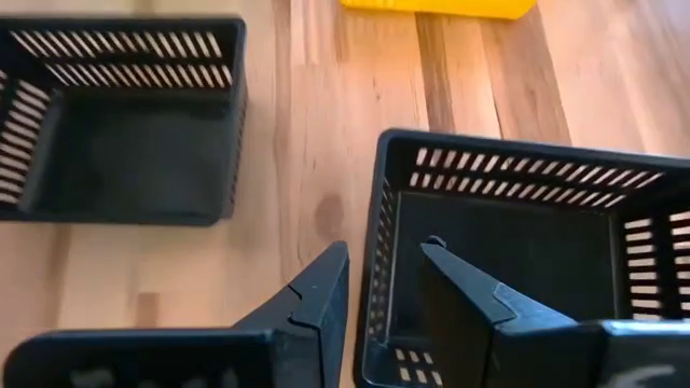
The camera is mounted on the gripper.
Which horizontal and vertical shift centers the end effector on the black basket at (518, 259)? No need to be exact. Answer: Approximately 0.08 m right and 0.05 m down.
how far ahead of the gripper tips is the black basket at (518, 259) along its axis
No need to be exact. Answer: I'd say 0.08 m.
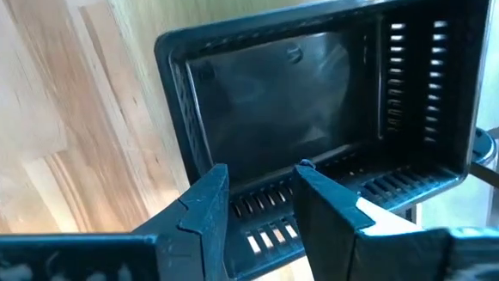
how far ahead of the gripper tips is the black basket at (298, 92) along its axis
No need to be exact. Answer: I'd say 0.15 m.
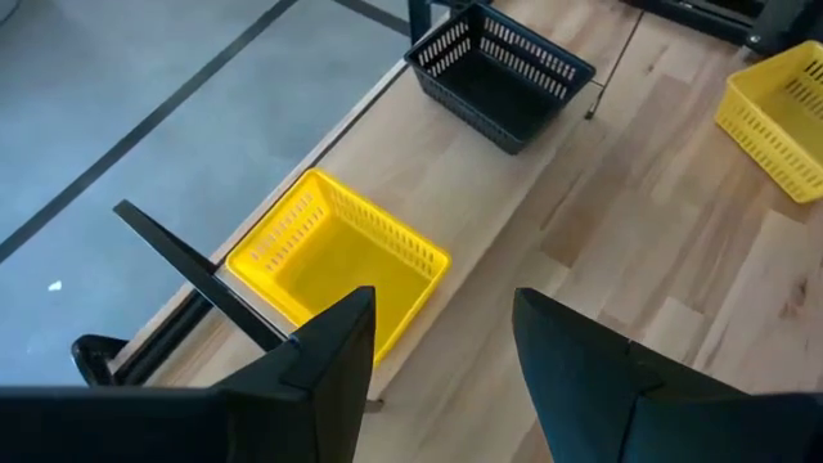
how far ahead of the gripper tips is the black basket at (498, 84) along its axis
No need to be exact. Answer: I'd say 0.41 m.
